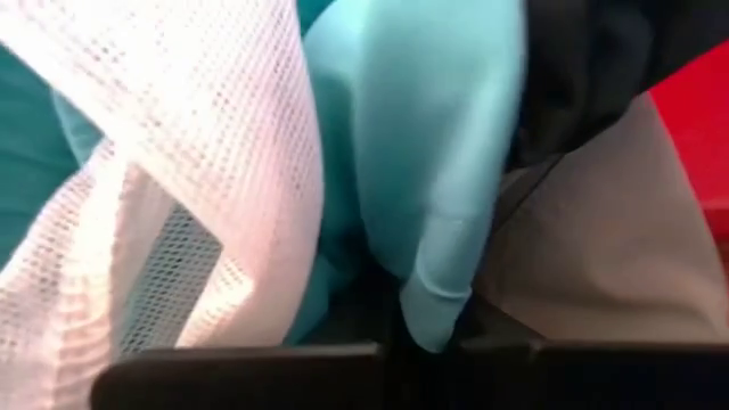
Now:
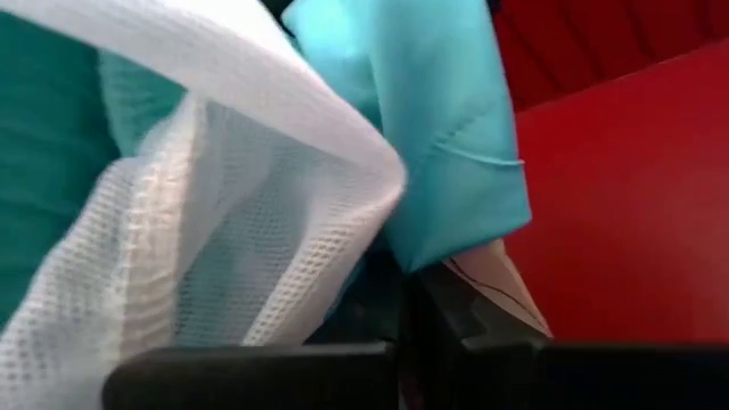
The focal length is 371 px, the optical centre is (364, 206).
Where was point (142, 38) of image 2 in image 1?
out of view
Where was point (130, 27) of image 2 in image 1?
out of view
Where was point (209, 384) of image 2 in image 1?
on the gripper
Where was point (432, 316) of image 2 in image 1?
on the gripper
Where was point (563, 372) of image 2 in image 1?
on the gripper
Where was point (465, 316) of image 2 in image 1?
on the gripper
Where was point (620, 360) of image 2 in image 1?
on the gripper
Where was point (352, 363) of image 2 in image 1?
on the gripper
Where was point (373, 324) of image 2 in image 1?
on the gripper
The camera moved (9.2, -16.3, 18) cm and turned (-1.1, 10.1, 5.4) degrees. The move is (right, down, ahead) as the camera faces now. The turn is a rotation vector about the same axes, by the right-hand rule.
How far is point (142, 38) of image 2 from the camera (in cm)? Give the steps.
Match in image 1: out of view, so can't triangulate
Depth by eye ≈ 6.2 cm
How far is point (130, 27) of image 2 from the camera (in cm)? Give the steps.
Match in image 1: out of view, so can't triangulate
Depth by eye ≈ 6.1 cm
